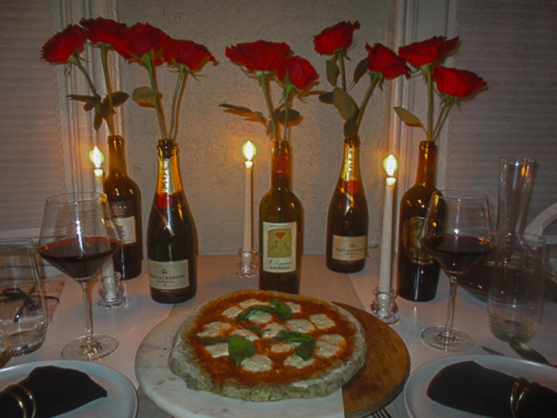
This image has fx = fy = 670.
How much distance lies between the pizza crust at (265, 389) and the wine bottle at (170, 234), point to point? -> approx. 0.422 meters
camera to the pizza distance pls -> approx. 0.908 meters
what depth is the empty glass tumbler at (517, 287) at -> approx. 1.020 meters
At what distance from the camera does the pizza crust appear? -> approx. 0.816 meters
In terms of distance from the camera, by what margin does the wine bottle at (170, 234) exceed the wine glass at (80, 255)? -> approx. 0.221 meters
